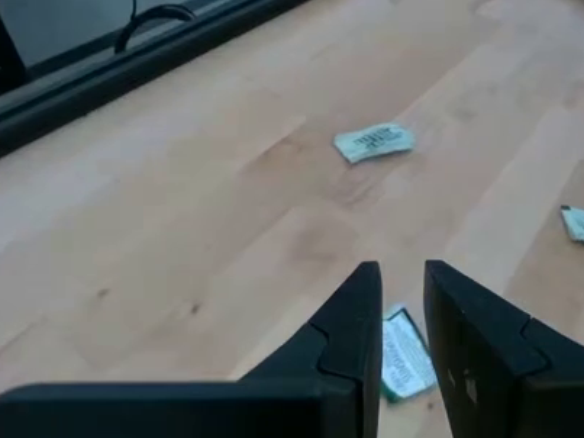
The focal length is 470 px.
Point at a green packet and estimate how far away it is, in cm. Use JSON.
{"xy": [407, 376], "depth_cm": 25.5}
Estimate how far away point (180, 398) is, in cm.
3.5
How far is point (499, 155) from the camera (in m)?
0.377
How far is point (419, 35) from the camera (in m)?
0.467
